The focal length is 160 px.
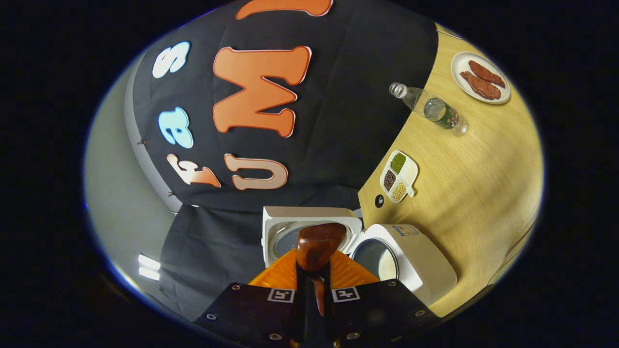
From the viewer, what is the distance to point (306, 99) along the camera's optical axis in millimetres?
443

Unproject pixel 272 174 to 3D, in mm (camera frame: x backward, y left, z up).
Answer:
(-755, 185, 21)

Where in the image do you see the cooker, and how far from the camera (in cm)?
(411,266), 17.0 cm

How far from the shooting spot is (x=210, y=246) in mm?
782

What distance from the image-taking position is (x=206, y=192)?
0.928 meters

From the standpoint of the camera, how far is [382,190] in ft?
1.938

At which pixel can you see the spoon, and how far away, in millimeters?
[316,247], 86 millimeters

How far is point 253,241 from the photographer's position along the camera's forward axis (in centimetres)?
83.9

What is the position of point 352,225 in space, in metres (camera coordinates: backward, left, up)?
(-0.310, -0.090, -0.115)

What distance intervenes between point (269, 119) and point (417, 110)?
45.4 centimetres

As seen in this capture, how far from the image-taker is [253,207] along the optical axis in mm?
1009

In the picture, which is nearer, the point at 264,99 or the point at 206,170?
the point at 264,99

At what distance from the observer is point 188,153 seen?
616mm

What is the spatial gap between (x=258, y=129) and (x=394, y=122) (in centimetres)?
51.5

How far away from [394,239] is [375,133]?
1.500 feet

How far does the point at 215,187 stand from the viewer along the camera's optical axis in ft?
2.836

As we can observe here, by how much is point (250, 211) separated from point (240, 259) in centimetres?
40.0

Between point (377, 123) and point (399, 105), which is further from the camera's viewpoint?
point (377, 123)

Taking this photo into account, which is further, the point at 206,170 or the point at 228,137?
the point at 206,170
